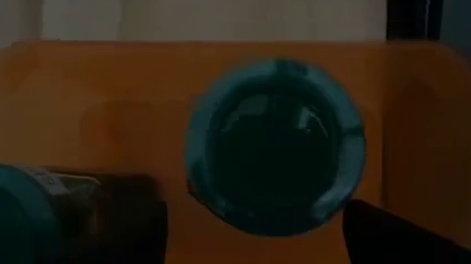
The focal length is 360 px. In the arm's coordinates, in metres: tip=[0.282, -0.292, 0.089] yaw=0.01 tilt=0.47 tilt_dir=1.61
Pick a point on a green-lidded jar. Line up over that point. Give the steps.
Green-lidded jar: at (274, 152)
Spot straight below the gripper: (256, 218)
Offset right in the image ≈ 0.003 m
Offset up in the image ≈ 0.018 m
Image right, in the arm's axes = (cos(yaw), sin(yaw)) = (cos(0.01), sin(0.01)) = (1.000, 0.010)
Image up, in the arm's axes = (-sin(yaw), cos(yaw)) = (-0.010, 1.000)
Move = offset right * image right + offset up * image up = 0.003 * (1.000, 0.010) + 0.018 * (-0.010, 1.000) = (0.003, 0.018) m
New position = tip + move = (0.282, -0.292) + (0.003, 0.018) = (0.285, -0.274) m
Length of the move = sqrt(0.003^2 + 0.018^2) = 0.018 m
Lined up already (within 0.02 m)? 0.018 < 0.02, so yes
